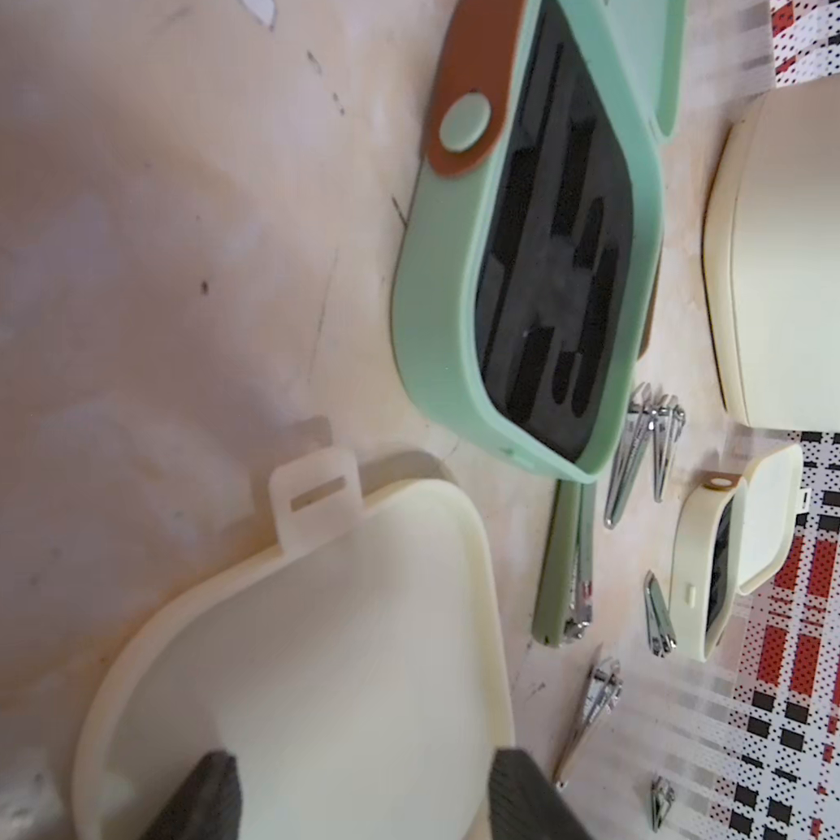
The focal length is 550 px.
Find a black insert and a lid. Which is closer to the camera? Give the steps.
Black insert: at (556, 261), depth ≈ 15.7 cm
Lid: at (777, 498), depth ≈ 45.4 cm
Comparison: 15.7 < 45.4
Closer to the camera: black insert
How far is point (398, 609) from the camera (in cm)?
13.7
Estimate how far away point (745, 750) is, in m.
0.69
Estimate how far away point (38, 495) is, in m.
0.07
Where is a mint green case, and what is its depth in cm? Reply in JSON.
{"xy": [447, 396], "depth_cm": 12.4}
